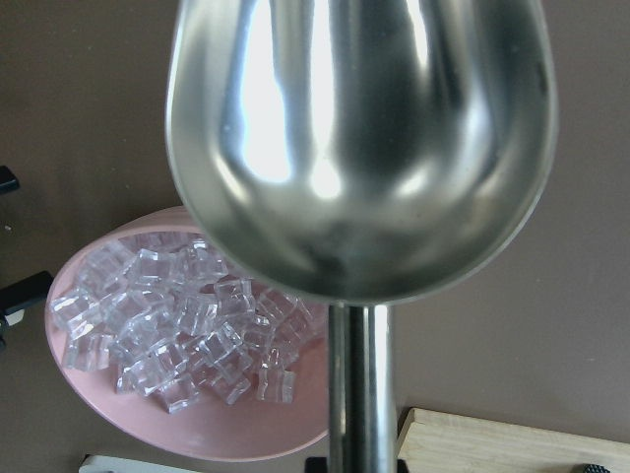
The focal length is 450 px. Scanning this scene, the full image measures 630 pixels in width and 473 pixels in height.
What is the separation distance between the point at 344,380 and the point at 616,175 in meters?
0.286

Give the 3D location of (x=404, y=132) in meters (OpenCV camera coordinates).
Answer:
(0.026, -0.030, 0.133)

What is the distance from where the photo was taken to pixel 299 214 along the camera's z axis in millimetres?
134

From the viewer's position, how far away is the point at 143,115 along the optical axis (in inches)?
12.24

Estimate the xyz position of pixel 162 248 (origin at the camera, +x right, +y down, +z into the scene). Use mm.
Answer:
(-95, 9, 283)

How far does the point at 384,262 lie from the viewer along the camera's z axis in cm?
12.8

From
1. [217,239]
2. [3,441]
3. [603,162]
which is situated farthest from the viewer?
[3,441]

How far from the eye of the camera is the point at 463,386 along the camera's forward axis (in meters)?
0.410

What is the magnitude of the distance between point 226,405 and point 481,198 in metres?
0.299

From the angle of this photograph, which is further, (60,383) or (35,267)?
(60,383)

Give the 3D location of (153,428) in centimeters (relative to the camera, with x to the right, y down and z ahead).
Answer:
(-12.1, 14.3, 33.7)

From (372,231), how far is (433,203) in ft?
0.064

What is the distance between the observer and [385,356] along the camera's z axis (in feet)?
0.342

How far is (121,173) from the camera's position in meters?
0.335

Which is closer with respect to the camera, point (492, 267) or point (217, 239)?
point (217, 239)

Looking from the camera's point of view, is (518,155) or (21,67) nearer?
(518,155)

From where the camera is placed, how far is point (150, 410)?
1.125ft

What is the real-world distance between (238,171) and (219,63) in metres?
0.031

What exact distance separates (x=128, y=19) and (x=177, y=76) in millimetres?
192

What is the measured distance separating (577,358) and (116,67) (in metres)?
0.417

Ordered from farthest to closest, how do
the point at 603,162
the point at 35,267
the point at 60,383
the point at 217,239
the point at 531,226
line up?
the point at 60,383
the point at 35,267
the point at 531,226
the point at 603,162
the point at 217,239

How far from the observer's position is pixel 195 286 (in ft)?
0.982

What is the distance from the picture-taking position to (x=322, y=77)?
0.431ft
